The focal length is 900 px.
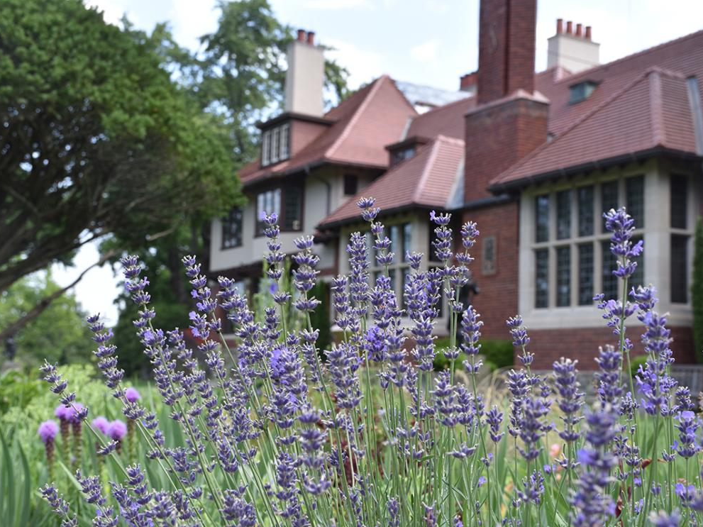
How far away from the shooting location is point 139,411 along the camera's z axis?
8.58 feet

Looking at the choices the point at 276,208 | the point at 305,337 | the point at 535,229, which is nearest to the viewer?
the point at 305,337

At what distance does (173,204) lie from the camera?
2312cm

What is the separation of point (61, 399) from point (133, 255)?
46 cm

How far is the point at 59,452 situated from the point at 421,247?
16.2 metres

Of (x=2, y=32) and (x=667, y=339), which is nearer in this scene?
(x=667, y=339)

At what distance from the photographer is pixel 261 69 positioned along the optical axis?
3726cm

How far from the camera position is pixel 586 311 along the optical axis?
16.7m

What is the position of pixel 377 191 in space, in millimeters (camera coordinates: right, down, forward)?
(638, -1805, 22526)

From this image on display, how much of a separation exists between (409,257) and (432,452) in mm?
591

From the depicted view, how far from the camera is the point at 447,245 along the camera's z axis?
8.92ft

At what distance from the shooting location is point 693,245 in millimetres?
16002

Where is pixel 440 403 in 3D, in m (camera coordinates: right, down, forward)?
(0.21, 0.33, 2.12)

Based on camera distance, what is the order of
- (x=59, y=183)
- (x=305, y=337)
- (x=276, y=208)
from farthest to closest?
(x=276, y=208) > (x=59, y=183) > (x=305, y=337)

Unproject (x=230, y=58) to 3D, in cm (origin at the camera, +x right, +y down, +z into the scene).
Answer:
(-494, -835, 3687)

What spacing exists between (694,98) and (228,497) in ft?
56.9

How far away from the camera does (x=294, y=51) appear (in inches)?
1138

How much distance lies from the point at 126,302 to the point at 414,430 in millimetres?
32065

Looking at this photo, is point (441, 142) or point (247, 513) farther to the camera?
point (441, 142)

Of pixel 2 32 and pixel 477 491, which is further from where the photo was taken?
pixel 2 32

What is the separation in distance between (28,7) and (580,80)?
12.9 meters

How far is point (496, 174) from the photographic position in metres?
19.5

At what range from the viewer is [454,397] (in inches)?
96.5
